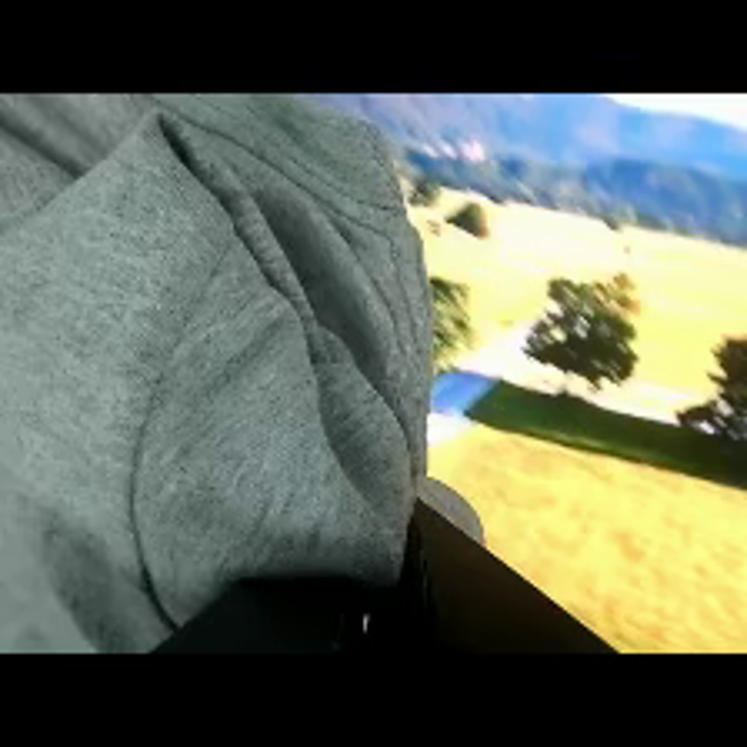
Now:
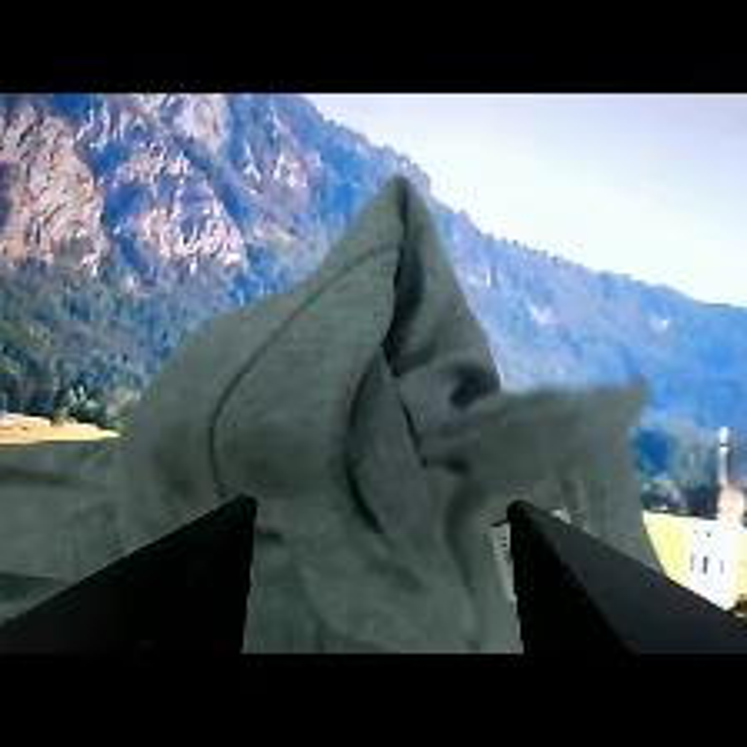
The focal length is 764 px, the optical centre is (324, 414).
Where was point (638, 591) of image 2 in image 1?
on the gripper
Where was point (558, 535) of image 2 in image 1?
on the gripper
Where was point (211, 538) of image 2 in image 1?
on the gripper
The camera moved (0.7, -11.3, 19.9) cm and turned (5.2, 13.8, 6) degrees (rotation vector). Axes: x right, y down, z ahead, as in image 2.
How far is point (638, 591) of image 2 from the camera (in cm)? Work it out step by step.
Same point in image 1: it moves with the camera, so can't triangulate
Depth ≈ 12.3 cm
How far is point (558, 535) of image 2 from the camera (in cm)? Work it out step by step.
Same point in image 1: it moves with the camera, so can't triangulate
Depth ≈ 15.0 cm
